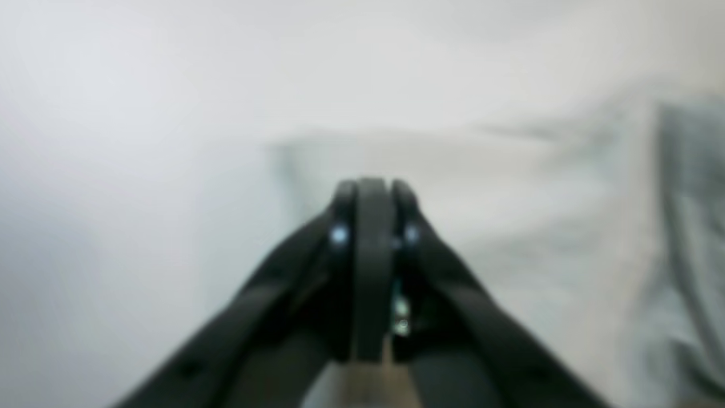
[request] I'd like the distance from the camera to the surface at 6,175. Round it. Answer in a sentence.
[reply] It's roughly 6in from the lens.
[request] At what distance from the camera does the surface at 88,90 appear? Round it. Tell me briefly.
[reply] Maybe 6in.
[request] The surface at 233,179 is less than 9in from camera, true? Yes or no?
[reply] yes
[request] Which sits closer to the camera, the surface at 67,213 or the surface at 427,155, in this frame? Answer in a sentence.
[reply] The closer one is the surface at 67,213.
[request] How much distance separates the camera from the surface at 140,179? Round it. Tell me briefly.
[reply] Roughly 6in from the viewpoint.
[request] Where along the depth axis is the surface at 241,28, counting from the camera? Round it. Tell me briefly.
[reply] Somewhere near 7in.
